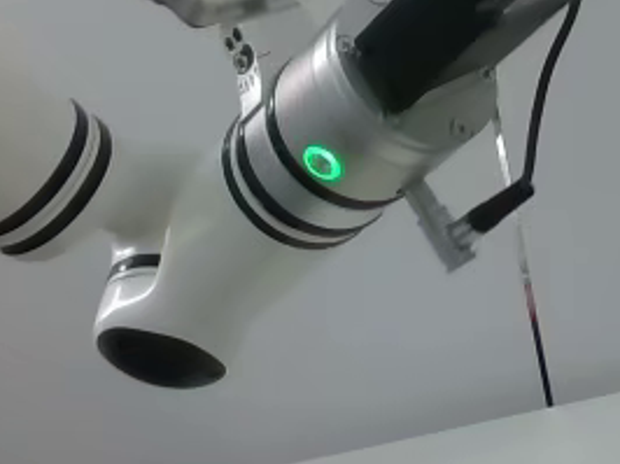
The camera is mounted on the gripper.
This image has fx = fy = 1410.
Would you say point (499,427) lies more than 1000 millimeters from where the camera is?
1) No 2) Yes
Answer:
1)
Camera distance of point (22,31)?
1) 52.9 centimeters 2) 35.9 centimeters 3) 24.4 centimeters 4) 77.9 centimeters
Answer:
4)
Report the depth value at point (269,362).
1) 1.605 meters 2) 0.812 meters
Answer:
2)
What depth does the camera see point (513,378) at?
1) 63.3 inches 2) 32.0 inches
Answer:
2)
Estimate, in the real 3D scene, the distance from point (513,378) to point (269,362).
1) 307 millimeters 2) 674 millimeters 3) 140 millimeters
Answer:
3)
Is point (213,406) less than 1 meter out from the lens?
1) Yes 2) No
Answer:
1)
